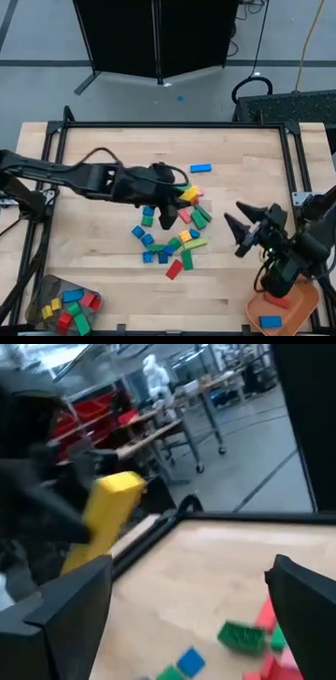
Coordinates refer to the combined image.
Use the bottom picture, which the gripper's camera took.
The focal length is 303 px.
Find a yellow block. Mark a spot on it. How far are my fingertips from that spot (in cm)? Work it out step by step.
Where the fingertips would meet: at (194, 565), depth ~ 10.9 cm
Yellow block: at (105, 512), depth ~ 19.2 cm
Ahead = object depth - fingertip depth = 19.2 - 10.9 = 8.3 cm
Right of the fingertips ~ -4.8 cm
Down from the fingertips ~ -1.9 cm
Straight-line distance = sqrt(ahead**2 + right**2 + down**2) = sqrt(8.3**2 + (-4.8)**2 + (-1.9)**2) = 9.8 cm
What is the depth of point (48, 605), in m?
0.066
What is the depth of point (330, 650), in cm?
7.3
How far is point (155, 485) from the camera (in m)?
2.916
